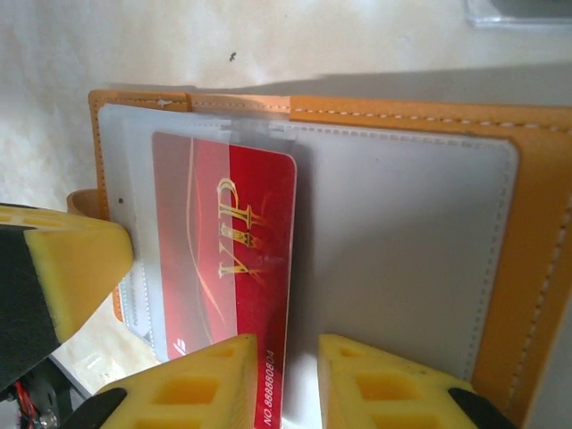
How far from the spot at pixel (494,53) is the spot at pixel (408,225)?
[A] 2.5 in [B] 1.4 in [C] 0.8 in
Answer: [B] 1.4 in
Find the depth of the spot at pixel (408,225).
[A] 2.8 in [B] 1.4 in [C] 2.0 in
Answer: [A] 2.8 in
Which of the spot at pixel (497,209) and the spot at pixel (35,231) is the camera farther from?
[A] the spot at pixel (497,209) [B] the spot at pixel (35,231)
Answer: [B] the spot at pixel (35,231)
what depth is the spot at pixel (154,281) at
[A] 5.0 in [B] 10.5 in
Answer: [A] 5.0 in
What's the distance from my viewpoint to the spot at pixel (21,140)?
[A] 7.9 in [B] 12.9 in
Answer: [A] 7.9 in
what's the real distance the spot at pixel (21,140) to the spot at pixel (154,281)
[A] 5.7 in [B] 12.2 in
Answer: [A] 5.7 in
